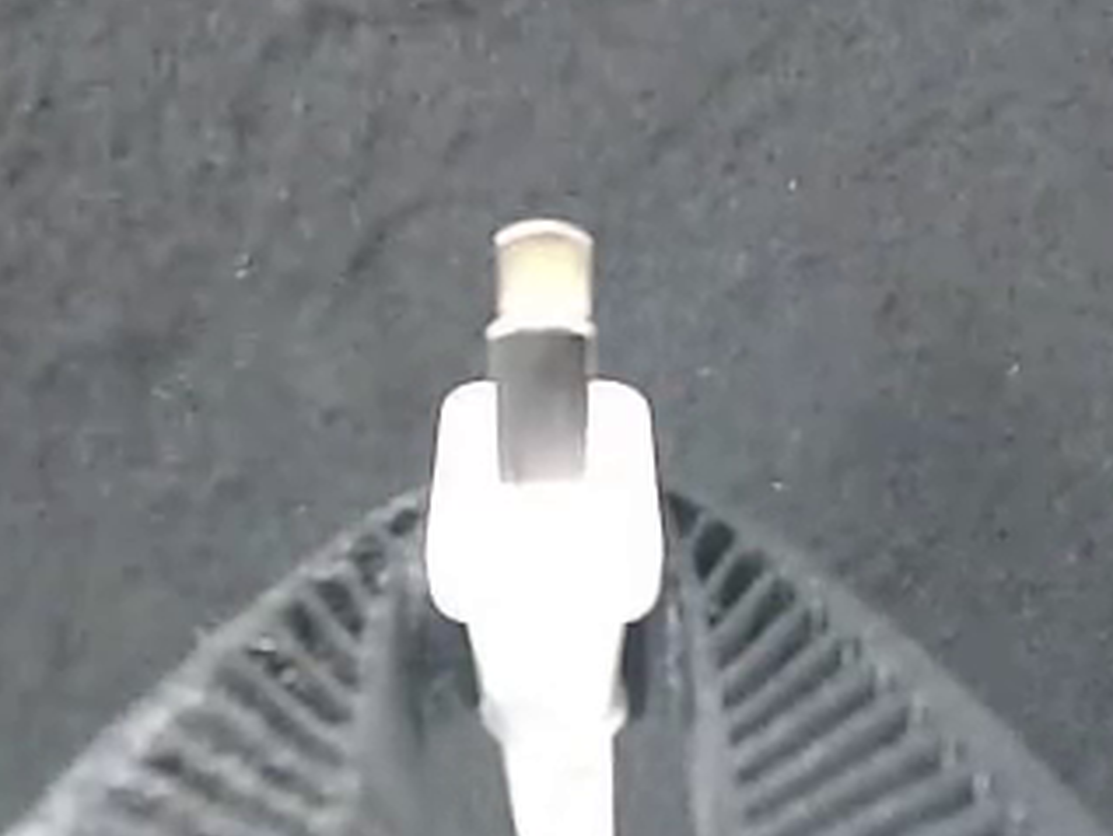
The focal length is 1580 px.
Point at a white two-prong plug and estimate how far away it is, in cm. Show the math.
Location: (551, 711)
Opposite edges: (429, 547), (659, 570)
Size in pixels = √((659 - 429)² + (570 - 547)²) = 231 px
Real size ≈ 1.7 cm
Depth = focal length × real size / size in pixels = 1580 × 1.7 / 231 = 11.6 cm
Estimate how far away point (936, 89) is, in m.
0.196
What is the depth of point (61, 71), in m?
0.191
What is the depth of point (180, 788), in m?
0.091
